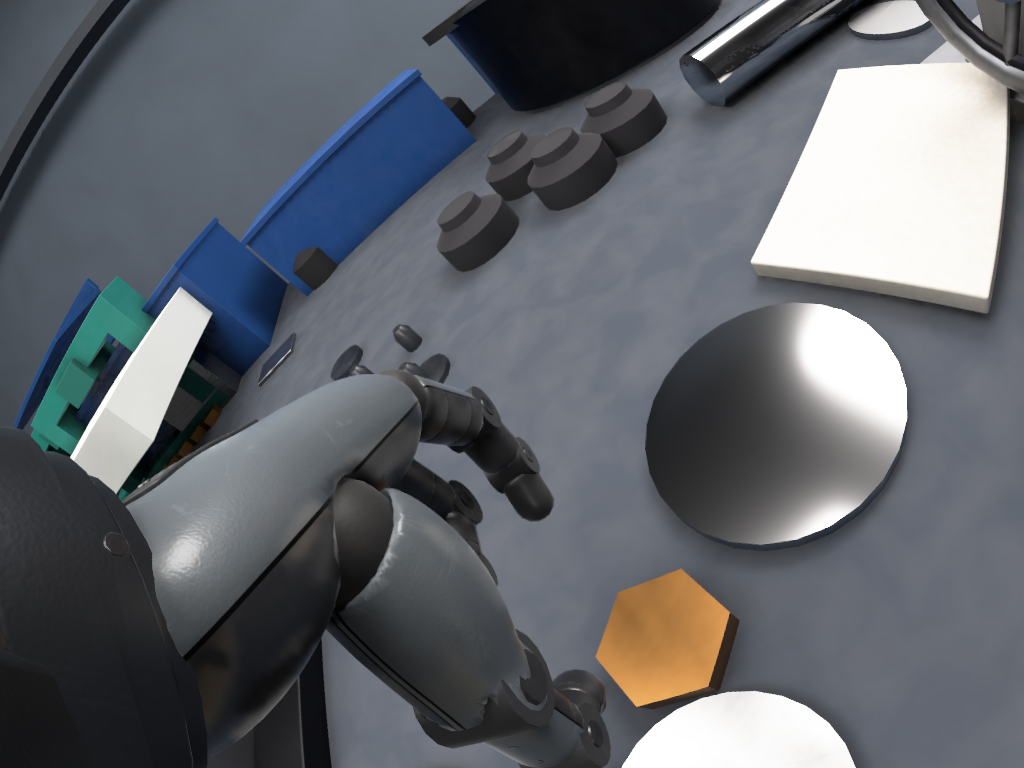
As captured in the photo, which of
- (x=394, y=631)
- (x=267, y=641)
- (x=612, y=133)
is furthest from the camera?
(x=612, y=133)

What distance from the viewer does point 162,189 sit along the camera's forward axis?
5.025 ft

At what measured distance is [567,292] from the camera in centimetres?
45.3

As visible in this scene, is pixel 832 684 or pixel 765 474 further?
pixel 765 474

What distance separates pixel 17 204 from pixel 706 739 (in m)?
2.47

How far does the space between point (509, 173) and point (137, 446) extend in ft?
2.10

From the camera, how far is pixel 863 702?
153 millimetres

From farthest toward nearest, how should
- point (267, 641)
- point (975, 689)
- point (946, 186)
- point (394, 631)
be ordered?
point (946, 186) > point (975, 689) > point (394, 631) > point (267, 641)

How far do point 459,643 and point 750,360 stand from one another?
25.2 centimetres

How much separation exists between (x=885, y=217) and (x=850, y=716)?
27.3 cm

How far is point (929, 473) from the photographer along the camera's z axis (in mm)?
187

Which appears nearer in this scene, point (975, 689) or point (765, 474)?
point (975, 689)

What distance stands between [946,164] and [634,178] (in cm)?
31.6

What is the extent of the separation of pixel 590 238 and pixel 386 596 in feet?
1.48

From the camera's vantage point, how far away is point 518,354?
44.4 cm

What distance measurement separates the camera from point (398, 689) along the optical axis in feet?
0.28

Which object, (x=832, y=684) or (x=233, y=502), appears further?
(x=832, y=684)

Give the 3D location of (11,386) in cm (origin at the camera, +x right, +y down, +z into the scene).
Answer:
(-235.3, 1.2, 168.1)

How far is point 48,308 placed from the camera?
1.59m

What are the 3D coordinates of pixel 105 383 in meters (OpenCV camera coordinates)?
(-0.924, -0.001, 0.949)

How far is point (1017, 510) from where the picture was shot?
148 mm

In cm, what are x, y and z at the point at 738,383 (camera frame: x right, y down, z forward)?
(12.7, 0.0, 27.7)

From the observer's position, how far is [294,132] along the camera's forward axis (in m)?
1.58
